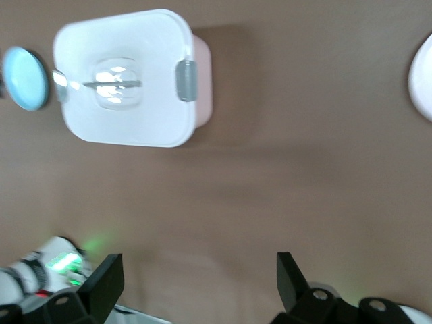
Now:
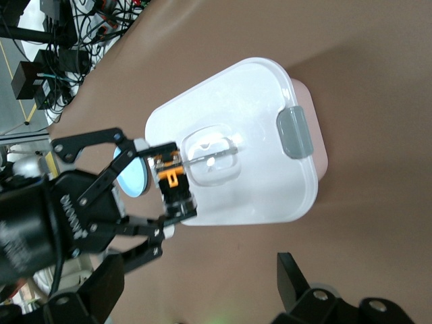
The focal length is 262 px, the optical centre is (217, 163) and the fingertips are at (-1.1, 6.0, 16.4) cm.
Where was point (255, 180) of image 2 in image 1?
[150, 111]
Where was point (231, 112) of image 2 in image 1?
[142, 50]
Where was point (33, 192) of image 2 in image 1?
out of view
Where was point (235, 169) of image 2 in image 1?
[136, 99]
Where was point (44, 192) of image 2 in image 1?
out of view
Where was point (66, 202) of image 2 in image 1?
out of view
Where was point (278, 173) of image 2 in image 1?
[168, 109]
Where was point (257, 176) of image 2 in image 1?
[152, 108]
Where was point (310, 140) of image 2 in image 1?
[197, 89]
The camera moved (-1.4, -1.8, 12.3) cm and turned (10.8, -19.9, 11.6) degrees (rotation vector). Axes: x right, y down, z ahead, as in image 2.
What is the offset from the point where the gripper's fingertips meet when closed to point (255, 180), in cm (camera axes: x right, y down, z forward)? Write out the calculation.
Match in image 1: (150, 111)
Lens distortion: small
Without the rotation = (150, 111) rotated by (-10.8, 19.9, -11.6) degrees = (239, 167)
Shift in x = 239 - 255 = -16 px
Pixels from centre = 239 - 217 = 22 px
Depth = (focal length · move right - pixels from centre · move ahead) / shift = (262 · (-1.4) - 22 · 12.3) / (-16) = (-366.8 - 270.6) / (-16) = -637.4 / (-16) = 39.8 cm
Right of the camera = (x - centre x) · depth / focal length = (255 - 217) · 39.8 / 262 = 5.8 cm
Down from the camera = (y - centre y) · depth / focal length = (180 - 163) · 39.8 / 262 = 2.6 cm
From the fingertips = (right, down, depth) - fingertips = (5.8, 2.6, 39.8) - (-1.1, 6.0, 16.4) = (6.9, -3.4, 23.4) cm
Would the fingertips close on that exact spot? no
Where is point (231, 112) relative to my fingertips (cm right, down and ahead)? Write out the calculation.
Match in image 1: (142, 50)
Lens distortion: small
Without the rotation = (142, 50) rotated by (-10.8, 19.9, -11.6) degrees = (222, 115)
Shift in x = 222 - 231 = -9 px, too small to triangulate
Depth by eye ≈ 39.3 cm
Right of the camera = (x - centre x) · depth / focal length = (231 - 217) · 39.3 / 262 = 2.1 cm
Down from the camera = (y - centre y) · depth / focal length = (112 - 163) · 39.3 / 262 = -7.6 cm
From the fingertips = (right, down, depth) - fingertips = (2.1, -7.6, 39.3) - (-1.1, 6.0, 16.4) = (3.2, -13.6, 22.9) cm
Would the fingertips close on that exact spot? no
